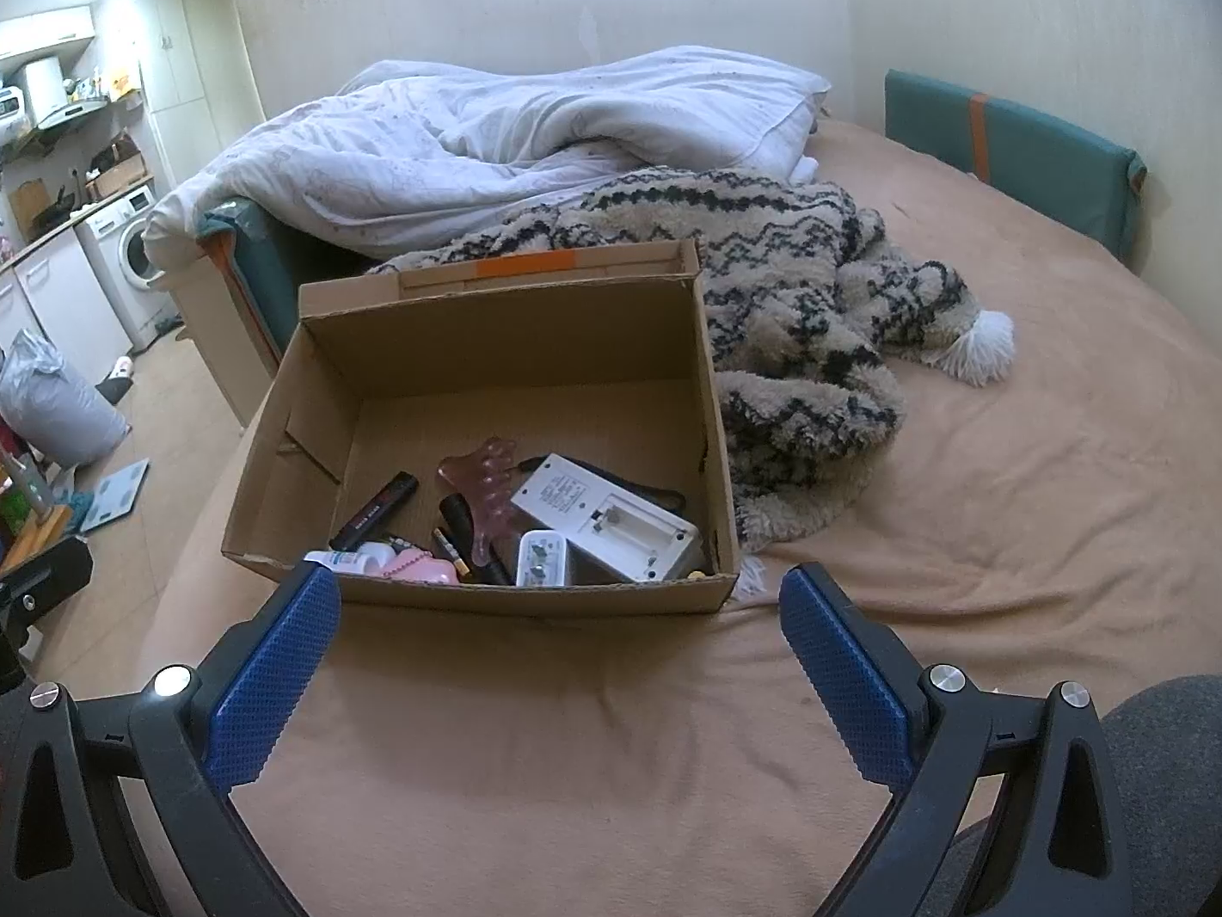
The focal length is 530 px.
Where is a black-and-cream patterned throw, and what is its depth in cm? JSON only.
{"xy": [808, 292], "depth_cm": 40.4}
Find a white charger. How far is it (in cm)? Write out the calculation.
Pixel: (612, 525)
Opposite edges: (592, 558), (628, 491)
Span in pixels = √((628 - 592)² + (558 - 491)²) = 76 px
Actual span ≈ 4.5 cm
Depth = focal length · actual span / span in pixels = 530 · 4.5 / 76 = 31.4 cm
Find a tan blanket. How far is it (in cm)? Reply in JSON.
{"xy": [460, 823], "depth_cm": 20.6}
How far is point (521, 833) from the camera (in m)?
0.20
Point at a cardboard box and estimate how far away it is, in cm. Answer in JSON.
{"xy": [574, 353], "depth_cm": 37.4}
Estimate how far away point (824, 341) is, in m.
0.34
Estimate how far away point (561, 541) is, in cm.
29.5
